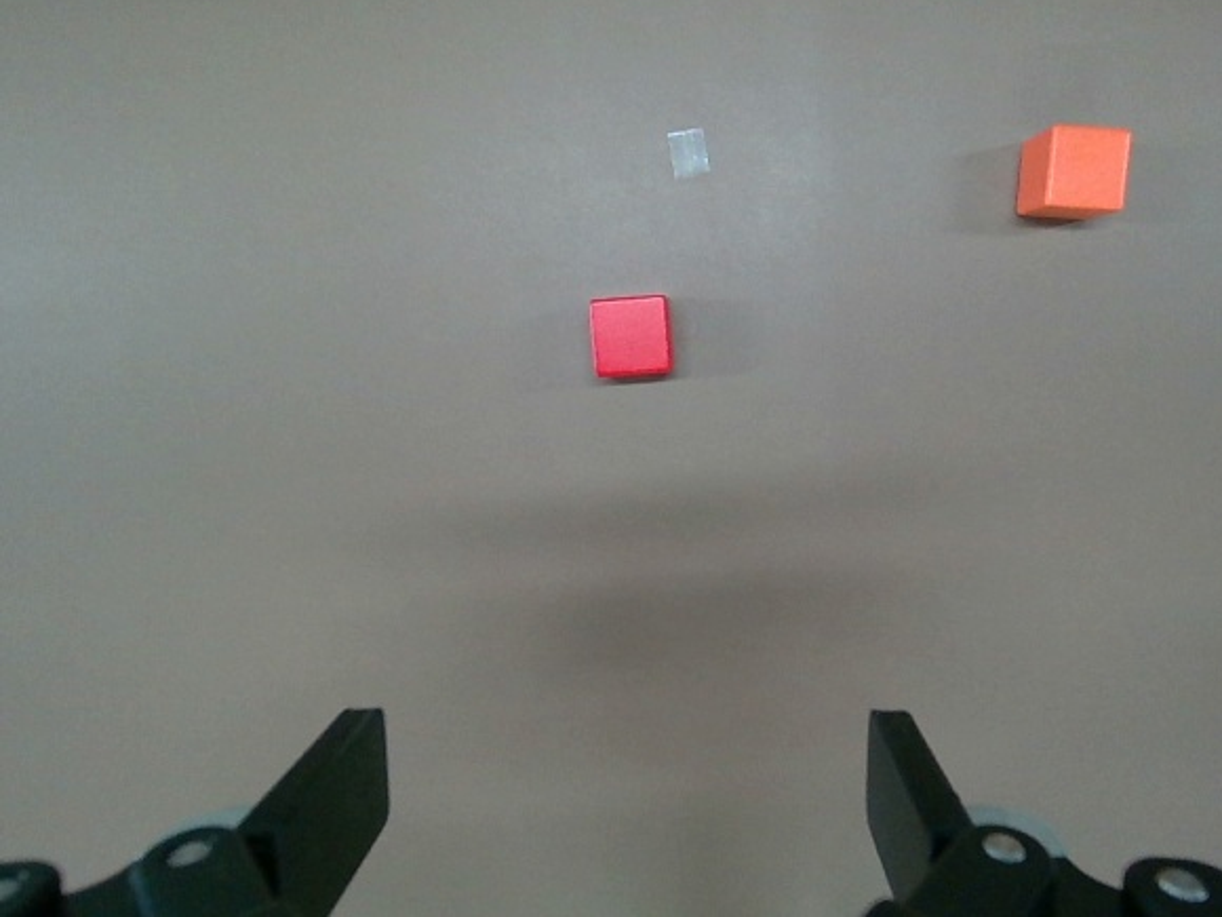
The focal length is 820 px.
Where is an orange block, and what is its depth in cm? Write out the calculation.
Location: (1073, 173)
Opposite edges: (1074, 125), (1074, 220)
Size in the image = 220 − 125 = 95 px
True size ≈ 5.7 cm
Distance from the camera = focal length × true size ÷ size in the image = 820 × 5.7 ÷ 95 = 49.2 cm
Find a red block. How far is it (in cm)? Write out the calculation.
Location: (628, 338)
Opposite edges: (628, 295), (635, 379)
Size in the image = √((635 − 628)² + (379 − 295)²) = 84 px
True size ≈ 5.3 cm
Distance from the camera = focal length × true size ÷ size in the image = 820 × 5.3 ÷ 84 = 51.7 cm
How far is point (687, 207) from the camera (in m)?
0.546
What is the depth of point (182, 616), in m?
0.587
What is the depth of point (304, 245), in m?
0.550
